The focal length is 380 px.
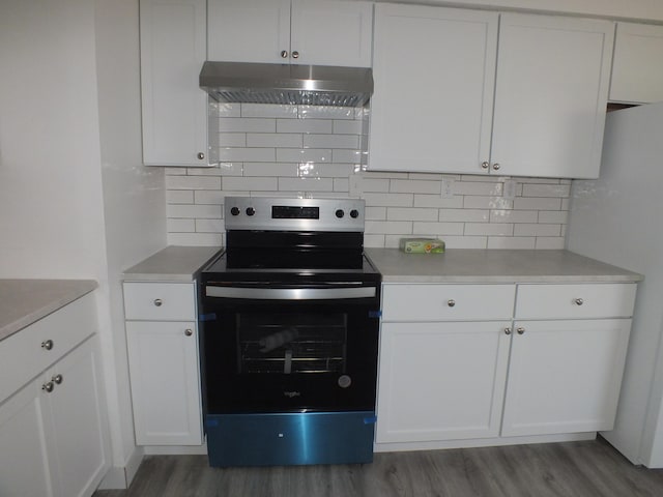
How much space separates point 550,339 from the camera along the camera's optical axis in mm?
1781

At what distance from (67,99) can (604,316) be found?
2408 millimetres

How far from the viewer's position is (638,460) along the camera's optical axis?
179cm

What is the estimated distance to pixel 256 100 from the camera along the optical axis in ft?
6.46

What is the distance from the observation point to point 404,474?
5.69 feet

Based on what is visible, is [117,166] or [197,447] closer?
[117,166]

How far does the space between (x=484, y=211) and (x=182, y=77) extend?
68.7 inches

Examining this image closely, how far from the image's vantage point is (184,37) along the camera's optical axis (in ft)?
5.60

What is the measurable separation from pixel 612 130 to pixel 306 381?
77.0 inches

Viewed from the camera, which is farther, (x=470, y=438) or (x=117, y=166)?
(x=470, y=438)

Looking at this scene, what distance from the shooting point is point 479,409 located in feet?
5.93

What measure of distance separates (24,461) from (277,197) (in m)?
1.44

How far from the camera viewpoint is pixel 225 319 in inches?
62.8

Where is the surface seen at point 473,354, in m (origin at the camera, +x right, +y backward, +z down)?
(0.65, -1.75, 0.49)

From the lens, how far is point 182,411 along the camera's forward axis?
1.69 meters

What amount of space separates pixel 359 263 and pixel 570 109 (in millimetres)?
1292

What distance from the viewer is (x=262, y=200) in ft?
6.65

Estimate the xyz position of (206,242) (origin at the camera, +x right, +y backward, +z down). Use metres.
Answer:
(-0.70, -2.14, -0.03)

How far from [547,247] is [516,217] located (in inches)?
10.8

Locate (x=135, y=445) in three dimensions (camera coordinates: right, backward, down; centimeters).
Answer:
(-88, -172, 89)
